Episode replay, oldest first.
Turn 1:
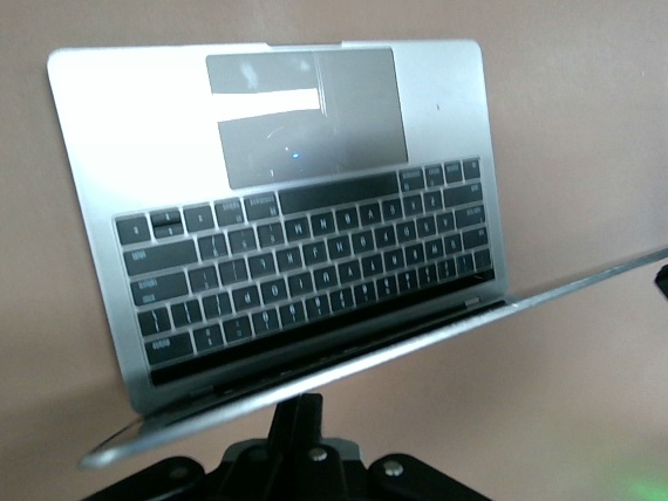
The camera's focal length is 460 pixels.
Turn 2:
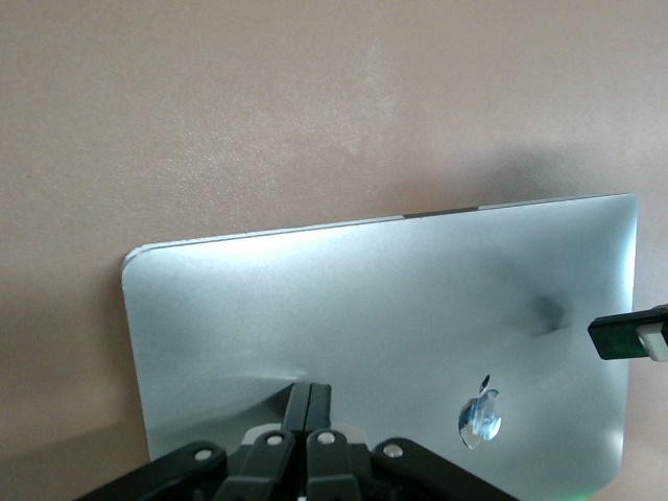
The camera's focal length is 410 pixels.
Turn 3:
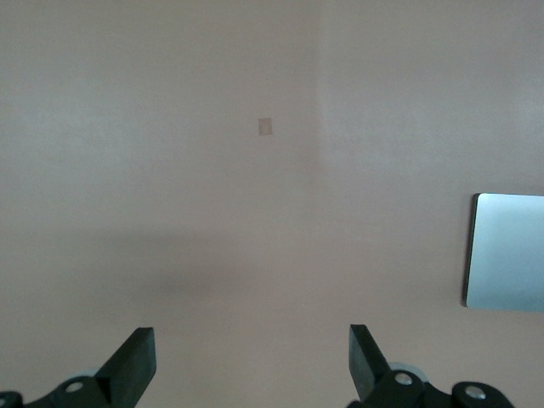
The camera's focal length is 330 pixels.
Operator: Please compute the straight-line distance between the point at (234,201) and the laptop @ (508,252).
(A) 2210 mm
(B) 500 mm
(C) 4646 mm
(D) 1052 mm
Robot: B
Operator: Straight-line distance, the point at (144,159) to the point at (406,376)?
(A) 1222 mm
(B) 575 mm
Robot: B
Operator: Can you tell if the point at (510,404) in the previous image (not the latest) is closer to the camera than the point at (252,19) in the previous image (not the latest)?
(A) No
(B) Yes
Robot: A
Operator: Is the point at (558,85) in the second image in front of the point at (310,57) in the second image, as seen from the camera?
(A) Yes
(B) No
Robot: B
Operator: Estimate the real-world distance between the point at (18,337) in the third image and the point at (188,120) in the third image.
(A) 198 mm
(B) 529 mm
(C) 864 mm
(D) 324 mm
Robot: B
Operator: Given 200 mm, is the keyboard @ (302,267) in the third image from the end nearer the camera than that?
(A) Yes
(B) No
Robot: B
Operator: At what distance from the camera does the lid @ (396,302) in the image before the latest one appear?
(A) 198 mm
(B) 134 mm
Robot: A
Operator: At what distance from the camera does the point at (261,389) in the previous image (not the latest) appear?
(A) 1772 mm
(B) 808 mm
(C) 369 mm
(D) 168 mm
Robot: D
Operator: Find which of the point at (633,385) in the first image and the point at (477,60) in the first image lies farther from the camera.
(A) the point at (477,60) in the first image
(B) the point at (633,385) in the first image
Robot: B
